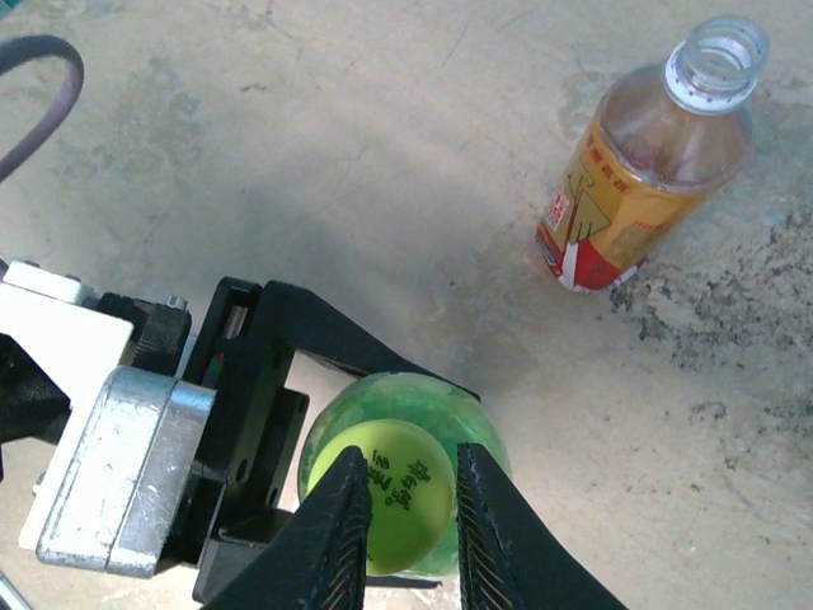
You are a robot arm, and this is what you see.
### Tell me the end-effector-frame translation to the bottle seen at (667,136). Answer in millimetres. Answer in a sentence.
Move 100 millimetres to the right, 40 millimetres up and 136 millimetres forward.

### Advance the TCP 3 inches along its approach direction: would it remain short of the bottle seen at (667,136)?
Yep.

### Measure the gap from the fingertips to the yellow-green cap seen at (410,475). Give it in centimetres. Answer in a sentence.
From the fingertips, the distance to the yellow-green cap seen at (410,475) comes to 0.3 centimetres.

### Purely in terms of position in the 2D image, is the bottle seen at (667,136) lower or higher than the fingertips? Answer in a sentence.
In the 2D image, the bottle seen at (667,136) appears higher than the fingertips.

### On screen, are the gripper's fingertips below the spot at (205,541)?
Nope.

